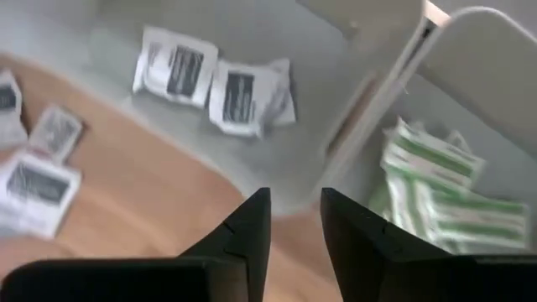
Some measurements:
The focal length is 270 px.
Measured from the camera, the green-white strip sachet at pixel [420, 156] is 18.9 centimeters away.
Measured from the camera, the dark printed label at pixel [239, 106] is 20.2 centimeters away.
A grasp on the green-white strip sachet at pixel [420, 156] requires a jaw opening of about 3.1 centimeters.
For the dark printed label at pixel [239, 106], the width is 1.9 centimeters.
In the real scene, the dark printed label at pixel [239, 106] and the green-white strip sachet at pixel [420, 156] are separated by 13.4 centimeters, point to point.
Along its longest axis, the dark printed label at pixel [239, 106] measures 3.6 centimeters.
